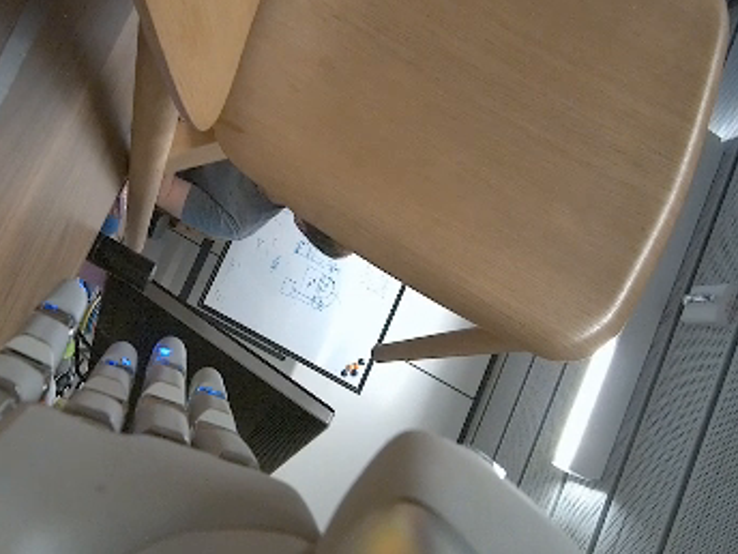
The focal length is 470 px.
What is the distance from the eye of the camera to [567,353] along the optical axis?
483mm

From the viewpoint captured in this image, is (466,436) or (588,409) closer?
(588,409)

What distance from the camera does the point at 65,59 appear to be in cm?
25.1

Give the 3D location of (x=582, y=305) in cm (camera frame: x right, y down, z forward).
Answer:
(18.3, 2.8, 48.5)

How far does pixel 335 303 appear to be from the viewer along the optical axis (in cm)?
223.0

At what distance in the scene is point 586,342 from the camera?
0.48 metres

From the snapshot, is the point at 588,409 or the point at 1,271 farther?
the point at 588,409

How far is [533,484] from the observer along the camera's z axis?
2.04 meters

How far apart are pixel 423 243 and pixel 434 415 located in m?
2.22

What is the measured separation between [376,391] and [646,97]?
204.7cm

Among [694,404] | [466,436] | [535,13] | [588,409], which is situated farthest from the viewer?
[466,436]

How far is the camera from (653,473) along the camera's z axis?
168.7 centimetres

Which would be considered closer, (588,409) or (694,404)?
(694,404)

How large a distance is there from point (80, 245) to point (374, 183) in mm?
273

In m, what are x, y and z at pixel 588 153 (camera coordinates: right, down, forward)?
(0.195, -0.103, 0.517)

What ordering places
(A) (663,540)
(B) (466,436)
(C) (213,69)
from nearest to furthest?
(C) (213,69), (A) (663,540), (B) (466,436)

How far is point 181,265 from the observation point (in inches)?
81.25

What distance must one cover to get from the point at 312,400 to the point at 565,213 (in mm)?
367

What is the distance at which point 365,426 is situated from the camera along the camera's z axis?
241.3 centimetres

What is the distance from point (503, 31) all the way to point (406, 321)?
6.139 feet

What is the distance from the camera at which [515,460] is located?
2.16 m

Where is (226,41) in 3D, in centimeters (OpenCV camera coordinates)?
(-7.6, -11.3, 25.0)

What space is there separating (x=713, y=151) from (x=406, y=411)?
1521 millimetres
